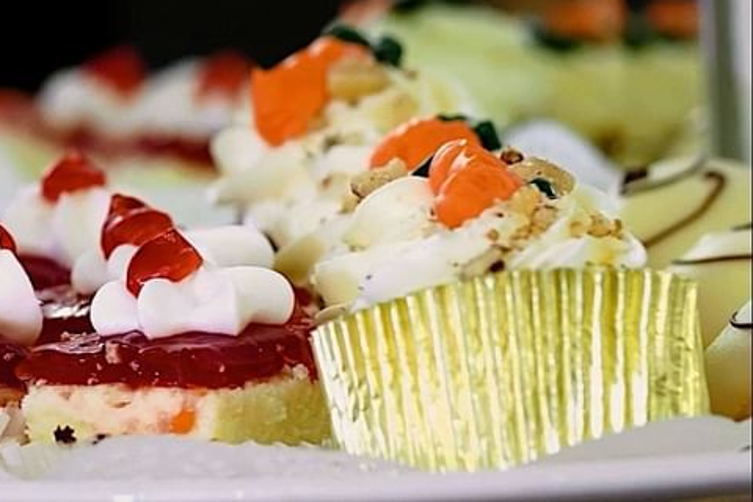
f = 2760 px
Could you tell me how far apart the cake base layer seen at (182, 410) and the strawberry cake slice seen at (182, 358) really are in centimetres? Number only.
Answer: 0.7
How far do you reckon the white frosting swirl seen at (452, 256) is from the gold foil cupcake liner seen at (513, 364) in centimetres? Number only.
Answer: 2.7
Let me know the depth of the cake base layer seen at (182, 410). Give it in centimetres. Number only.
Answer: 37.7
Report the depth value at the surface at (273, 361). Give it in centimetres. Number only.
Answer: 38.5
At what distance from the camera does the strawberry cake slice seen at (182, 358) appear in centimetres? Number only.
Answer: 38.0
